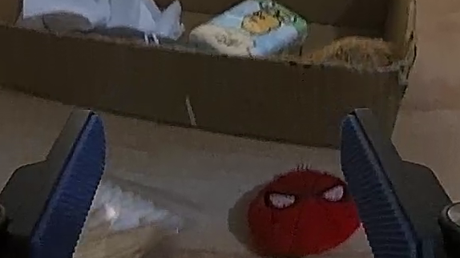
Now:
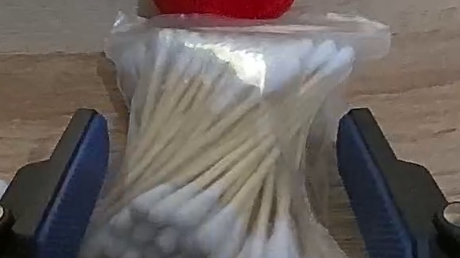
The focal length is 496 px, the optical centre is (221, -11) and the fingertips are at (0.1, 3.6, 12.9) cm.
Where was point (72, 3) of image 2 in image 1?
[157, 196]
